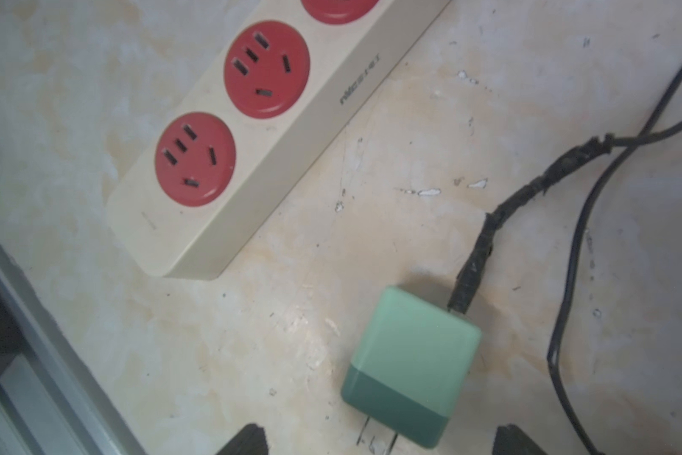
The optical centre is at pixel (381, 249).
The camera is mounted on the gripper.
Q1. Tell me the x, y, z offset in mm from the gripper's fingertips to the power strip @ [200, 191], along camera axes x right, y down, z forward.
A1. (-75, -79, 22)

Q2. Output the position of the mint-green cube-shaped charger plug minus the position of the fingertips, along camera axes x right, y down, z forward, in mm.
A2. (10, -20, 7)

